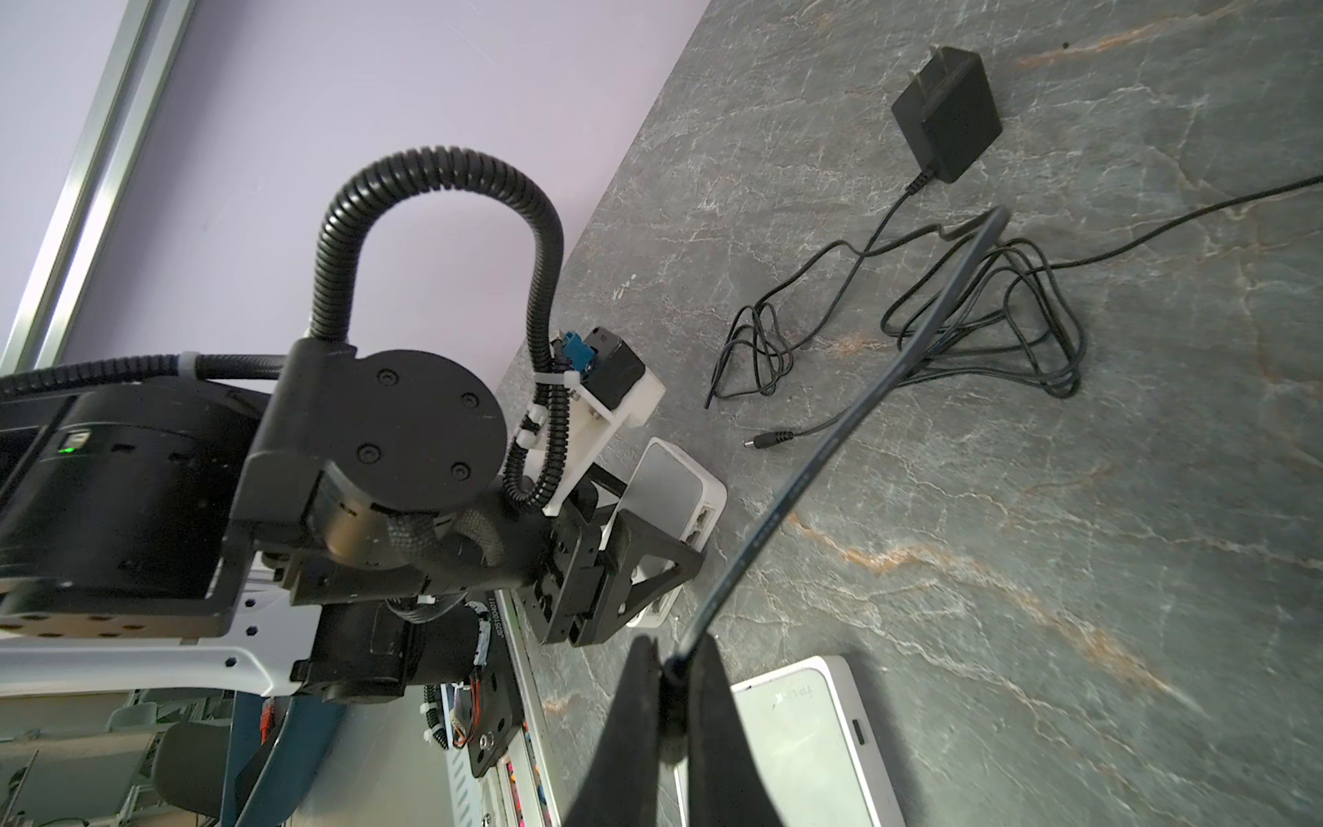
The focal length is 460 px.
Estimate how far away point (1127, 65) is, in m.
0.217
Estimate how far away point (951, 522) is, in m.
0.210
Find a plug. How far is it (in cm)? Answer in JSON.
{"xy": [944, 110], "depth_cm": 22.9}
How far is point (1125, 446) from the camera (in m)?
0.177
